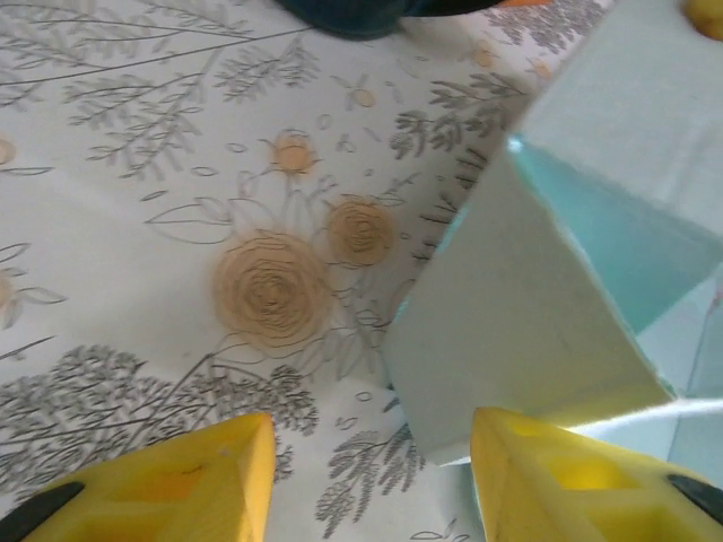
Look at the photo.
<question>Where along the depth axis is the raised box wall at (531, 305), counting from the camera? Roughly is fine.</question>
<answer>The z-distance from the camera to the raised box wall at (531, 305) is 8 centimetres.</answer>
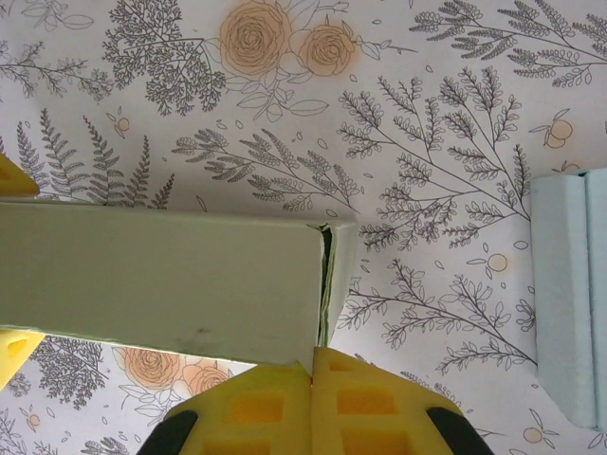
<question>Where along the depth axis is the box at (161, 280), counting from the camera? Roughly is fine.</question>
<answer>The z-distance from the camera to the box at (161, 280) is 9 centimetres.</answer>
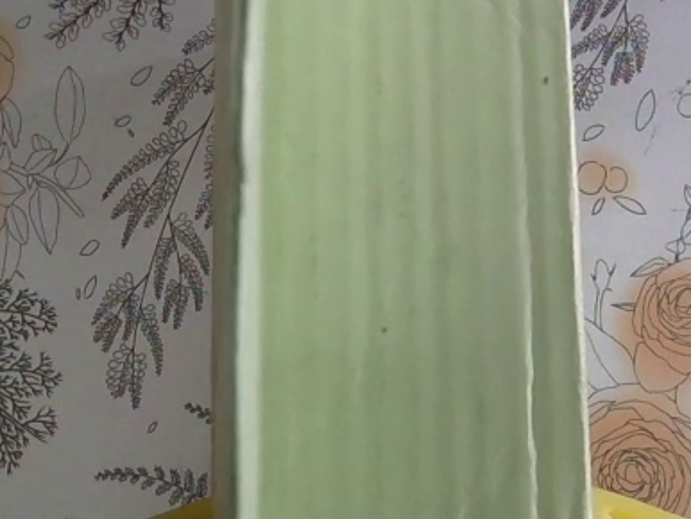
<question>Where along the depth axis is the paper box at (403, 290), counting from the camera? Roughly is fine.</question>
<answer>The z-distance from the camera to the paper box at (403, 290) is 7 centimetres.</answer>
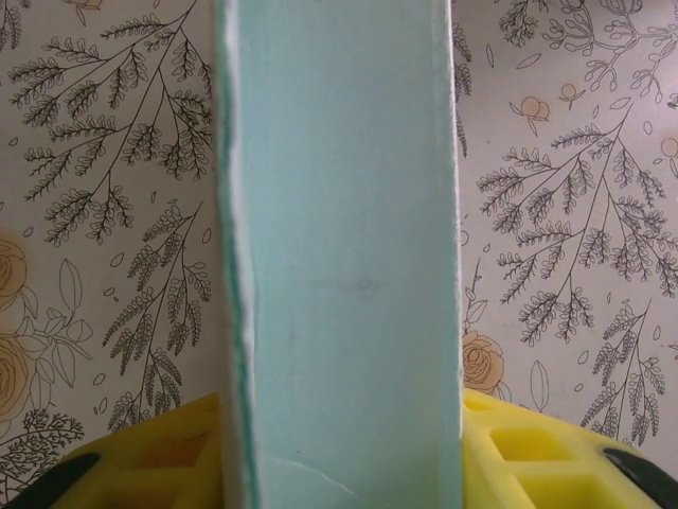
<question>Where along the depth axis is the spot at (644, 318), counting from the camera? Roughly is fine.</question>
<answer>The z-distance from the camera to the spot at (644, 318) is 18 centimetres.</answer>
